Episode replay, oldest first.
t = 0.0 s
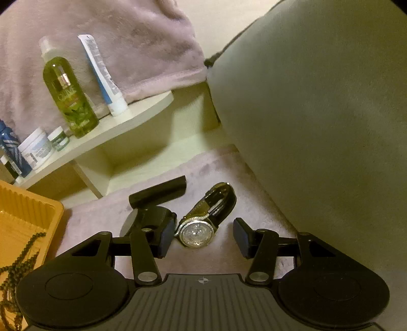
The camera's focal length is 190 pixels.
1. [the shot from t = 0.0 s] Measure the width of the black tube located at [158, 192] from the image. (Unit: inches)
1.0 in
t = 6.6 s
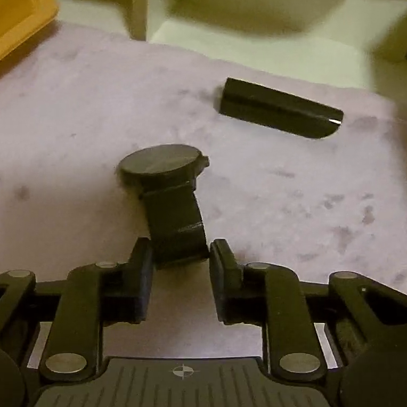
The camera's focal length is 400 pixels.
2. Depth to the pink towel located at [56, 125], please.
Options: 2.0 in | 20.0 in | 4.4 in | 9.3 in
9.3 in
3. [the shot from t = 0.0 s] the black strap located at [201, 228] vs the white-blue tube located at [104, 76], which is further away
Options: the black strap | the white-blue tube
the white-blue tube
